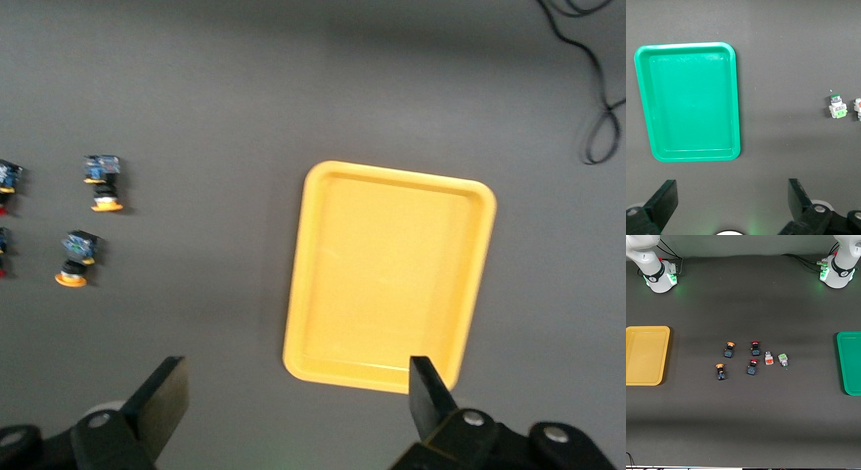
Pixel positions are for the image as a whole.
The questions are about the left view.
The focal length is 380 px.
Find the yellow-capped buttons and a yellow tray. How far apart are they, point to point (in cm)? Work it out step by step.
Yellow-capped buttons: pixel (72, 280), depth ≈ 56.4 cm
Yellow tray: pixel (390, 280), depth ≈ 57.6 cm
Gap in the image plane ≈ 47.9 cm
Depth gap = 57.6 - 56.4 = 1.2 cm
Total distance = √(gap in the image plane² + depth gap²) = √(47.9² + 1.2²) = 47.9 cm
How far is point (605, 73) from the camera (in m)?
0.513
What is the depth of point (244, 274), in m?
0.583
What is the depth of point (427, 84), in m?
0.522
